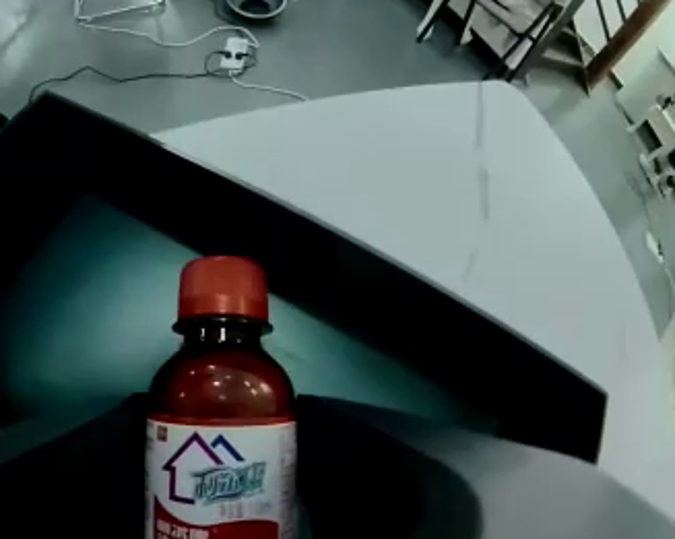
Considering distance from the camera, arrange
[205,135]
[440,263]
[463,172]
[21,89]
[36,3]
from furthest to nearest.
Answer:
1. [36,3]
2. [21,89]
3. [463,172]
4. [440,263]
5. [205,135]

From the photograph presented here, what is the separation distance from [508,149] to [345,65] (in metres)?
1.469

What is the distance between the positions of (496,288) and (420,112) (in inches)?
4.98

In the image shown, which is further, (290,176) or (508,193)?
(508,193)

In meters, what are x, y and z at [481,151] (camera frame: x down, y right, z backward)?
(-0.081, 0.107, -0.223)

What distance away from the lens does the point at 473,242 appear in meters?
0.190

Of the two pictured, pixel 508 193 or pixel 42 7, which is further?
pixel 42 7

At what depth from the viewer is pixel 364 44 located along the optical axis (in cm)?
151.1

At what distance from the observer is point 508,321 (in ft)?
0.595

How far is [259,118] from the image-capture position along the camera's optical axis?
0.168 m

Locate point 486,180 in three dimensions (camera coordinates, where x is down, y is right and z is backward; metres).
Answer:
(-0.057, 0.103, -0.213)

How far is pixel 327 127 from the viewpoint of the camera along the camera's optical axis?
18.3cm

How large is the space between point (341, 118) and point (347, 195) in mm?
57

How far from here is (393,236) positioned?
0.172m

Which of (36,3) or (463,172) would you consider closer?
(463,172)

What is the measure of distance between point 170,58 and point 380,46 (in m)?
1.122

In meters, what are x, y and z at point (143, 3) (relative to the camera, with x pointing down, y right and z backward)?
(-1.500, -0.942, -1.146)

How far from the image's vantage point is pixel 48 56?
86.5 cm

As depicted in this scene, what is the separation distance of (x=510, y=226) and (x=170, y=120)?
120.4 cm

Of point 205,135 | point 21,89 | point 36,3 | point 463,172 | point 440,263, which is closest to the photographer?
point 205,135

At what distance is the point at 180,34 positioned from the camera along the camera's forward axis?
1148mm

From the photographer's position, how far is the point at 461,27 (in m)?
1.773

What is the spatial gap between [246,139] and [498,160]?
18.1cm
